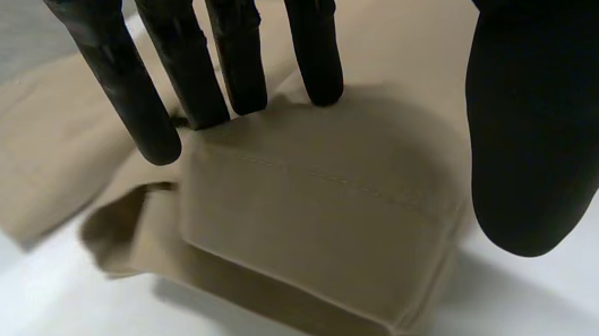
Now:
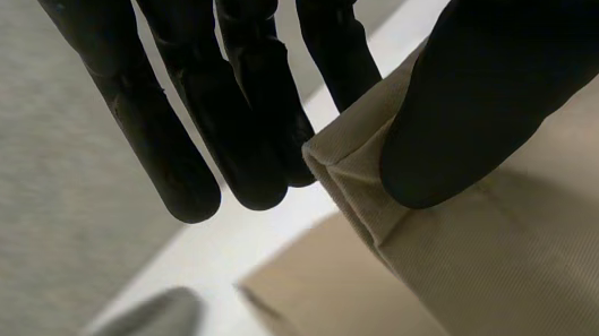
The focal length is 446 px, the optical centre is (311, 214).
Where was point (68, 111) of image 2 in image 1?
out of view
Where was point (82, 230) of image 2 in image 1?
out of view
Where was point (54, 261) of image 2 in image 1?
out of view
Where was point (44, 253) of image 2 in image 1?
out of view
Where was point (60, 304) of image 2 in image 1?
out of view
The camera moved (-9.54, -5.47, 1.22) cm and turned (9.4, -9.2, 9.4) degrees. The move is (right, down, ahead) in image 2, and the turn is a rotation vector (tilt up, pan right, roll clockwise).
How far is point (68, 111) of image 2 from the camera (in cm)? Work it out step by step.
Same point in image 1: out of view, so can't triangulate
Depth ≈ 60.3 cm
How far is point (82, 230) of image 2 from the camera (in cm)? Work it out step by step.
Same point in image 1: out of view, so can't triangulate
Depth ≈ 63.2 cm
